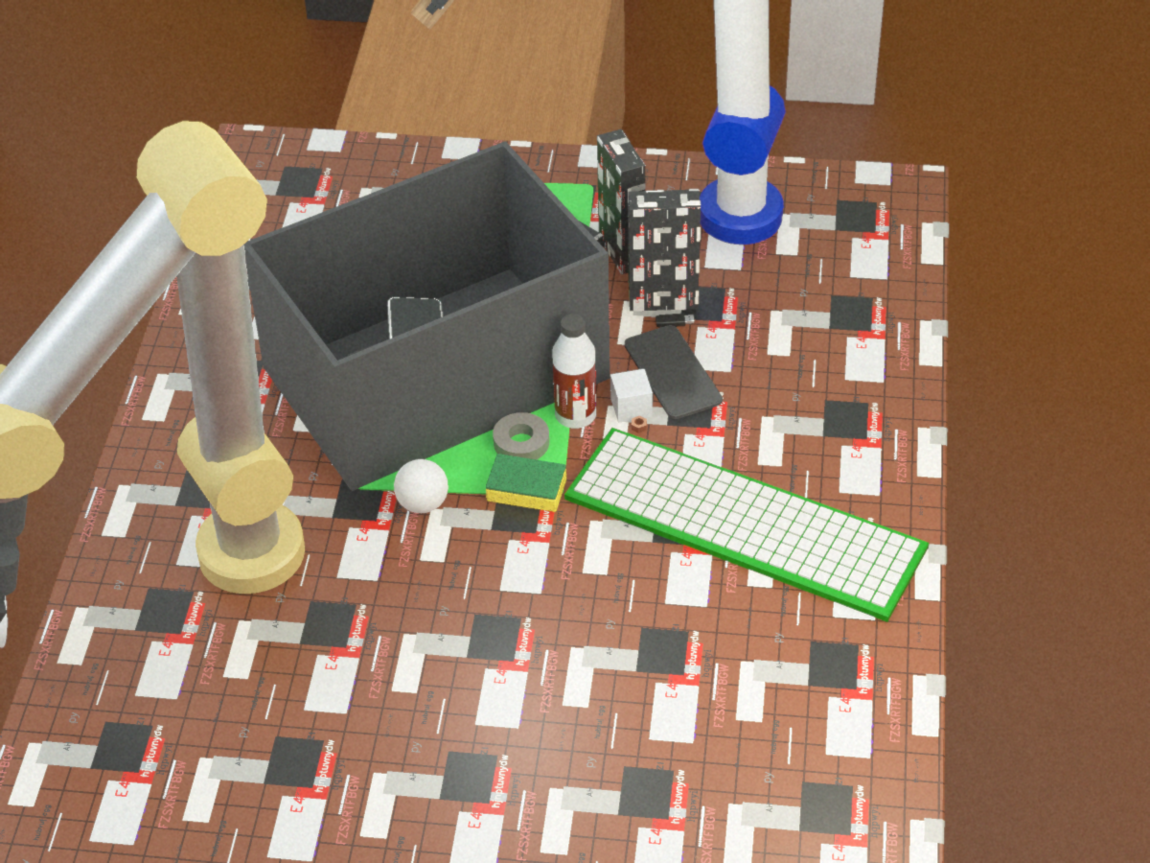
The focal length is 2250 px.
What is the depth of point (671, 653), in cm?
264.8
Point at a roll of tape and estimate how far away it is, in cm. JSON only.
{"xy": [521, 427], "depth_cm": 288.7}
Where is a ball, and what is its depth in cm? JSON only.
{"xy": [421, 486], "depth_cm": 275.9}
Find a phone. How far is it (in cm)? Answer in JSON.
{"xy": [673, 372], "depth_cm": 296.0}
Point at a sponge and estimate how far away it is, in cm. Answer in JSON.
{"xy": [526, 482], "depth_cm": 279.9}
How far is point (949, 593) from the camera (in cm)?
388.5
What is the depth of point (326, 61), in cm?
496.3
